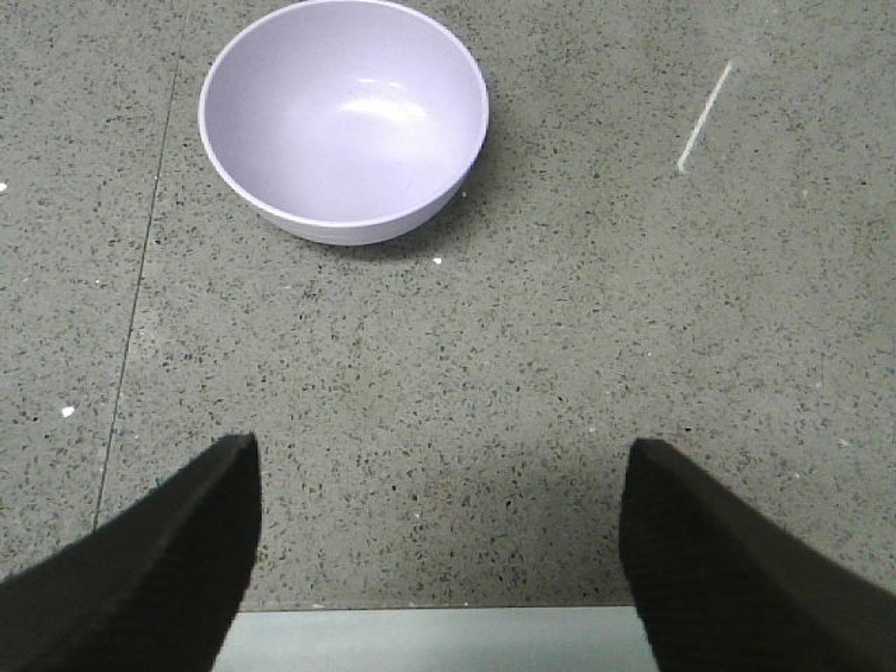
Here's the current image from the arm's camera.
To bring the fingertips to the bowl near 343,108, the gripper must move 0.052 m to the left, 0.039 m up and 0.287 m forward.
